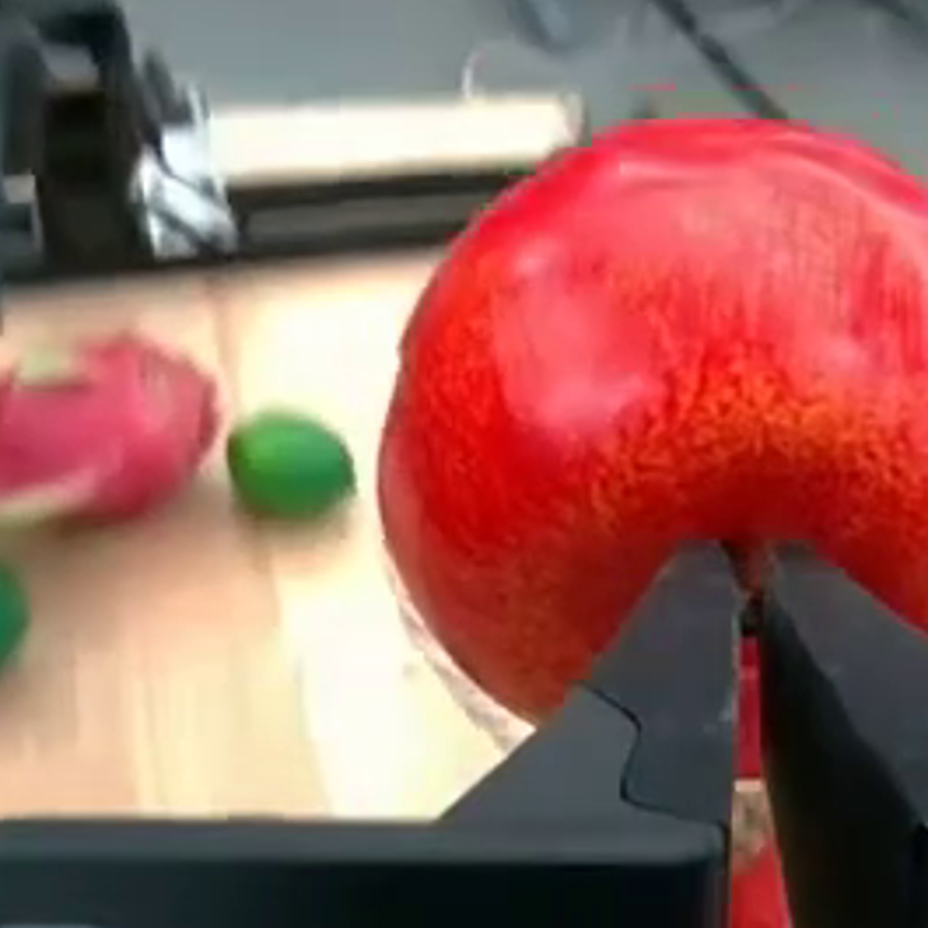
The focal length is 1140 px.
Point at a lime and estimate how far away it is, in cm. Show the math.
Location: (288, 460)
Edges: (229, 464), (351, 464)
Size in pixels = 351 - 229 = 122 px
True size ≈ 6.0 cm
Depth = focal length × true size / size in pixels = 1140 × 6.0 / 122 = 56.1 cm
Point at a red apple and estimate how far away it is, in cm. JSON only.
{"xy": [726, 362], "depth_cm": 11.0}
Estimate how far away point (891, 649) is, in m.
0.080
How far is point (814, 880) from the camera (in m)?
0.079
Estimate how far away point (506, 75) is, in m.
2.575
